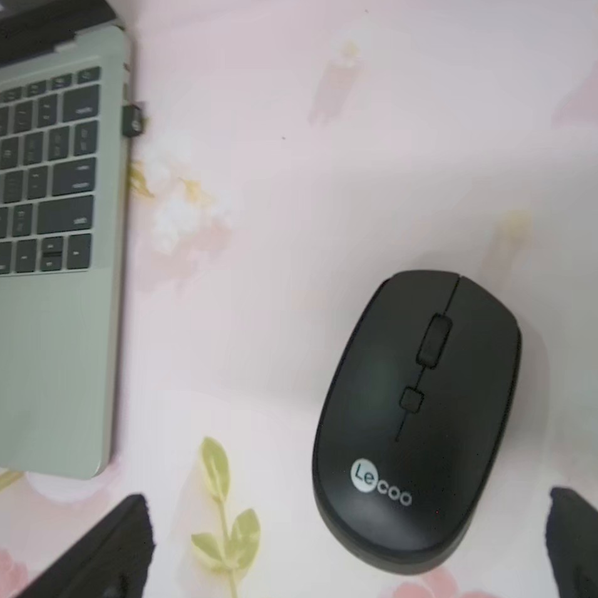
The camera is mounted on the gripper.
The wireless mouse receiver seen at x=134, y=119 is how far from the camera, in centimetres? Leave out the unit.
21.3
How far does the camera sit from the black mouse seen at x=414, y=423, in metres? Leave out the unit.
0.133
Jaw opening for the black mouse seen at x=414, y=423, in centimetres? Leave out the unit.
5.7
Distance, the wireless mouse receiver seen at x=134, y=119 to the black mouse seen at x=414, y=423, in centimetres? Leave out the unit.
19.1
